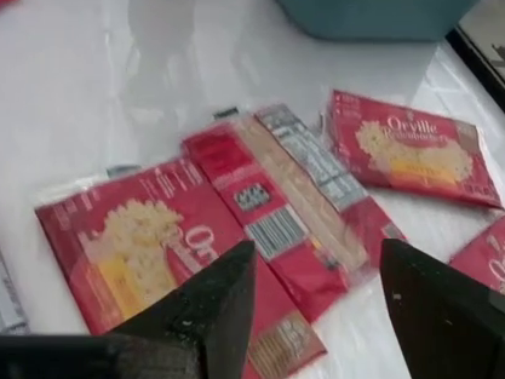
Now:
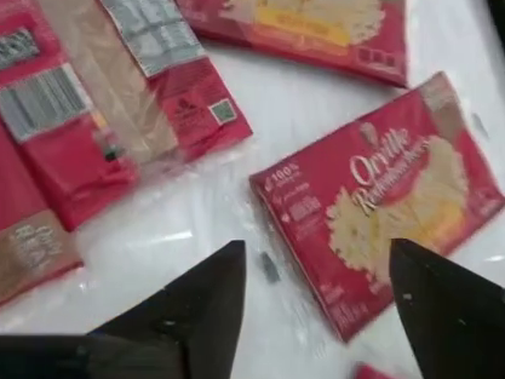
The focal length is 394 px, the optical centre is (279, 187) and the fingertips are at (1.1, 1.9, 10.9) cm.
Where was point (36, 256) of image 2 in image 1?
[296, 345]
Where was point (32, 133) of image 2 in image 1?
[275, 254]
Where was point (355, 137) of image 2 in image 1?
[486, 246]
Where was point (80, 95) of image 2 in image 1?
[300, 226]
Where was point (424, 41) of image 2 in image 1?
[502, 176]
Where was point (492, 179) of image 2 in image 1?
out of view
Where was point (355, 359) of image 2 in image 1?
out of view
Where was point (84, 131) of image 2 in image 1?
[308, 250]
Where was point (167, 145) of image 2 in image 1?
[364, 258]
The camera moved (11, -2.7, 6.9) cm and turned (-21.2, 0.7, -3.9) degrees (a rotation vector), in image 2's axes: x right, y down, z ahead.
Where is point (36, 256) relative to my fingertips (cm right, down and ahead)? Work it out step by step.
In image 1: (296, 345)
Lens distortion: small
Corrected for the turn = (296, 345) rotated by (21.2, -0.7, 3.9) degrees = (285, 192)
Disparity in x = 285 - 36 = 249 px
Pixels from centre = 285 - 279 = 6 px
Depth = (focal length × move right - pixels from centre × move ahead) / disparity = (394 × 11 - 6 × 6.9) / 249 = (4334 - 41.4) / 249 = 4292.6 / 249 = 17.2 cm
Right of the camera = (x - centre x) × depth / focal length = (36 - 279) × 17.2 / 394 = -10.6 cm
Down from the camera = (y - centre y) × depth / focal length = (256 - 187) × 17.2 / 394 = 3.0 cm
Offset = (right, down, depth) - fingertips = (-10.6, 3.0, 17.2) - (1.1, 1.9, 10.9) = (-11.7, 1.1, 6.3) cm
Would closing now pinch that exact spot? no
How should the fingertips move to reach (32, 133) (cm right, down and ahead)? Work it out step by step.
In image 1: (275, 254)
Lens distortion: small
Corrected for the turn = (275, 254) rotated by (21.2, -0.7, 3.9) degrees = (271, 106)
Disparity in x = 271 - 32 = 239 px
Pixels from centre = 271 - 279 = -8 px
Depth = (focal length × move right - pixels from centre × move ahead) / disparity = (394 × 11 - (-8) × 6.9) / 239 = (4334 - (-55.2)) / 239 = 4389.2 / 239 = 18.4 cm
Right of the camera ≈ -11.7 cm
Down from the camera ≈ -2.5 cm
Offset = (right, down, depth) - fingertips = (-11.7, -2.5, 18.4) - (1.1, 1.9, 10.9) = (-12.8, -4.4, 7.5) cm
Would closing now pinch that exact spot? no
